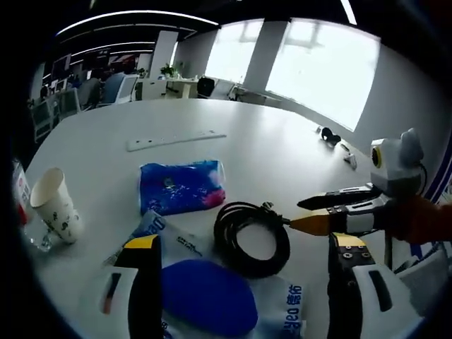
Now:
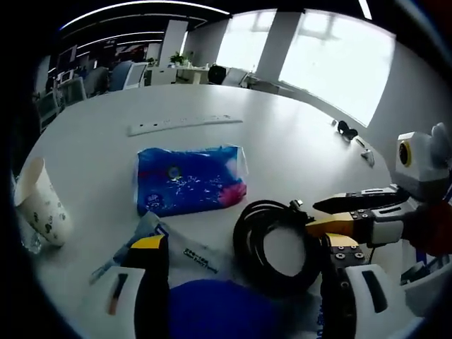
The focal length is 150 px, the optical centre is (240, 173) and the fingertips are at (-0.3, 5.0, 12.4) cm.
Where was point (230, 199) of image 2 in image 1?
[212, 202]
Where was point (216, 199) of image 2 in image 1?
[201, 202]
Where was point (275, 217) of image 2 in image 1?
[249, 215]
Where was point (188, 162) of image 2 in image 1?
[179, 174]
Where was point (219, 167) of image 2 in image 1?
[203, 177]
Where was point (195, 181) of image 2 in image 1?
[185, 188]
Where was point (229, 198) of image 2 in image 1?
[211, 201]
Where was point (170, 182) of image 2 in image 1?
[165, 189]
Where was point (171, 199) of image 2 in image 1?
[167, 202]
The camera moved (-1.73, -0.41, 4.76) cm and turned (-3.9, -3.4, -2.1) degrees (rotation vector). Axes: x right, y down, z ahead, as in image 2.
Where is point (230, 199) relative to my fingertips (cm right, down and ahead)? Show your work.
In image 1: (212, 202)
Lens distortion: small
Without the rotation = (212, 202) rotated by (3.9, 3.4, 2.1) degrees = (221, 190)
Parallax in x = 221 - 230 = -9 px, too small to triangulate
Depth by eye ≈ 17.3 cm
Right of the camera = (x - centre x) · depth / focal length = (230 - 240) · 17.3 / 150 = -1.2 cm
Down from the camera = (y - centre y) · depth / focal length = (199 - 173) · 17.3 / 150 = 3.0 cm
Offset = (right, down, depth) - fingertips = (-1.2, 3.0, 17.3) - (-0.3, 5.0, 12.4) = (-0.9, -2.0, 4.9) cm
Would the fingertips close on that exact spot? no
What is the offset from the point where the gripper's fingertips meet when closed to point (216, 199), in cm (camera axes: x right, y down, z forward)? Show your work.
In image 1: (201, 202)
Lens distortion: small
Without the rotation = (201, 202) rotated by (3.9, 3.4, 2.1) degrees = (210, 190)
Parallax in y = 190 - 199 = -9 px, too small to triangulate
Depth by eye ≈ 16.8 cm
Right of the camera = (x - centre x) · depth / focal length = (216 - 240) · 16.8 / 150 = -2.7 cm
Down from the camera = (y - centre y) · depth / focal length = (199 - 173) · 16.8 / 150 = 2.9 cm
Offset = (right, down, depth) - fingertips = (-2.7, 2.9, 16.8) - (-0.3, 5.0, 12.4) = (-2.4, -2.1, 4.4) cm
Would the fingertips close on that exact spot? no
